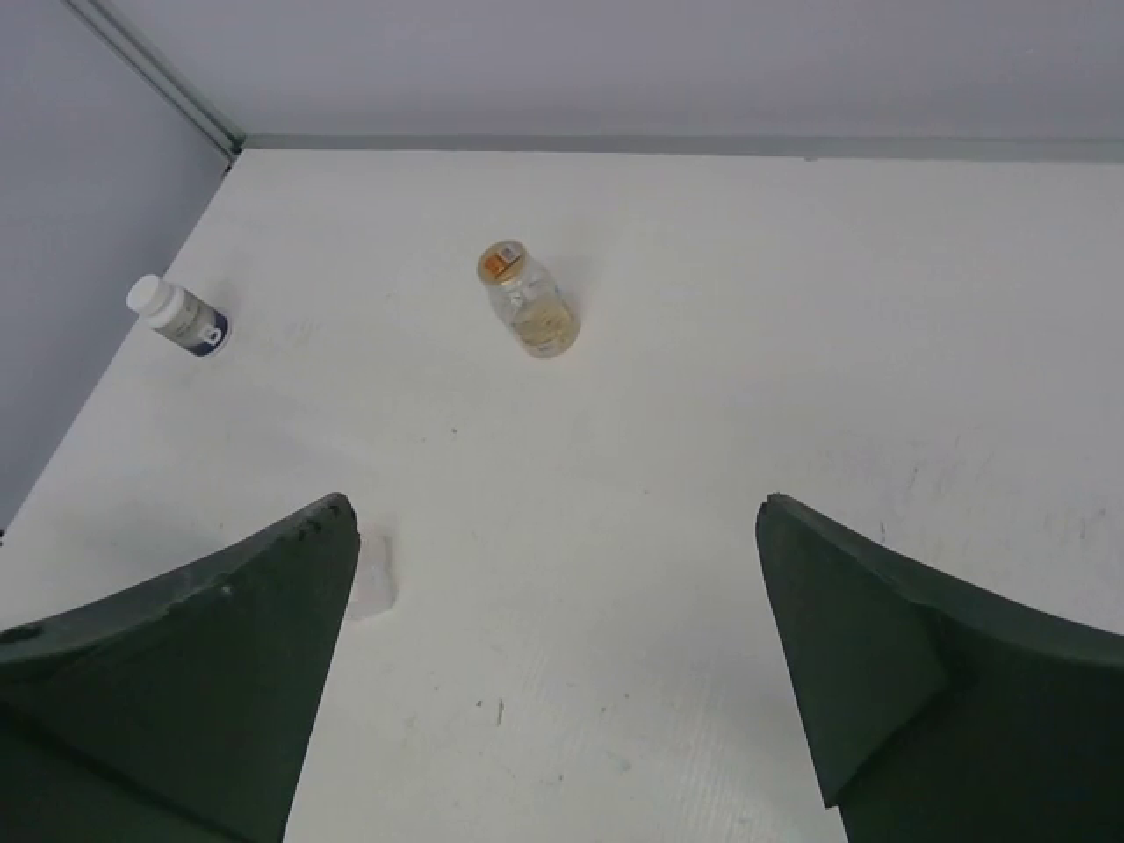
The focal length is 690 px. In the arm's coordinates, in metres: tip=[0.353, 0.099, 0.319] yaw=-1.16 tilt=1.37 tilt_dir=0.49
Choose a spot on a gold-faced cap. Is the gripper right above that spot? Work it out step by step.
Gold-faced cap: pixel (501, 262)
Where the gripper would land: (743, 673)
Error right in the image ≈ -0.123 m
Error up in the image ≈ 0.264 m
Image right, in the arm's axes = (cos(yaw), sin(yaw)) = (cos(-1.16), sin(-1.16)) = (0.399, -0.917)
Image up, in the arm's axes = (-sin(yaw), cos(yaw)) = (0.917, 0.399)
Move = error right × image right + error up × image up = -0.123 × (0.399, -0.917) + 0.264 × (0.917, 0.399) = (0.193, 0.218) m
Target = tip + move = (0.353, 0.099) + (0.193, 0.218) = (0.546, 0.317) m
Distance to move = √(0.193² + 0.218²) = 0.291 m
Lined up (within 0.02 m)? 0.291 ≥ 0.02, so no
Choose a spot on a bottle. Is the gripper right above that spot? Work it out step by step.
Bottle: pixel (529, 306)
Where the gripper would land: (743, 673)
Error right in the image ≈ -0.116 m
Error up in the image ≈ 0.249 m
Image right, in the arm's axes = (cos(yaw), sin(yaw)) = (cos(-1.16), sin(-1.16)) = (0.399, -0.917)
Image up, in the arm's axes = (-sin(yaw), cos(yaw)) = (0.917, 0.399)
Move = error right × image right + error up × image up = -0.116 × (0.399, -0.917) + 0.249 × (0.917, 0.399) = (0.182, 0.206) m
Target = tip + move = (0.353, 0.099) + (0.182, 0.206) = (0.535, 0.305) m
Distance to move = √(0.182² + 0.206²) = 0.275 m
Lined up (within 0.02 m)? 0.275 ≥ 0.02, so no
